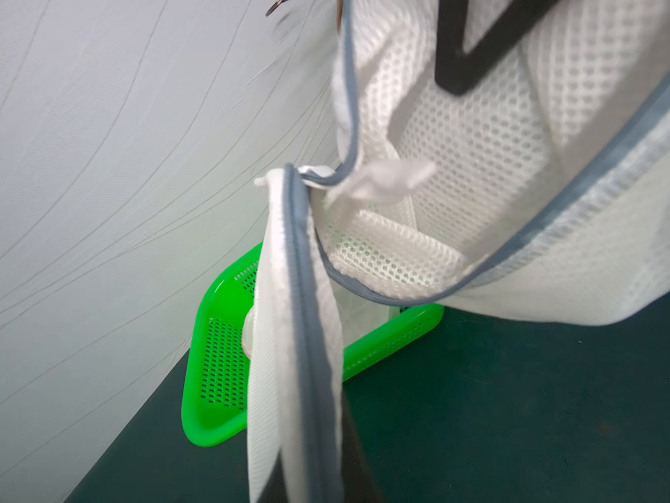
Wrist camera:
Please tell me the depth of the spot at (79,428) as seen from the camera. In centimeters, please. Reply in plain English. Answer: From the lens, the spot at (79,428) is about 48.3 centimeters away.
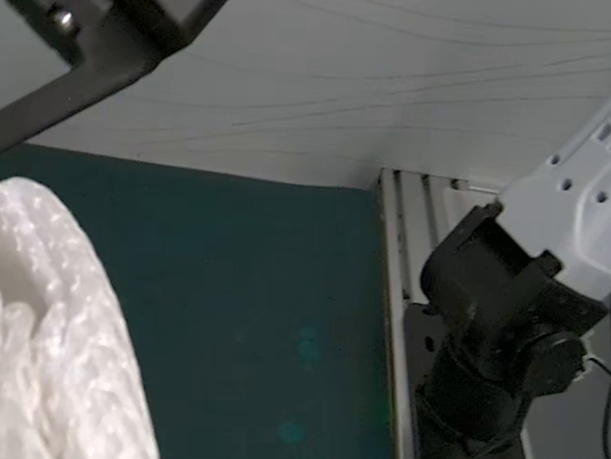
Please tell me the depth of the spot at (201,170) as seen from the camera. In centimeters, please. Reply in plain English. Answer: From the lens, the spot at (201,170) is about 67.2 centimeters away.
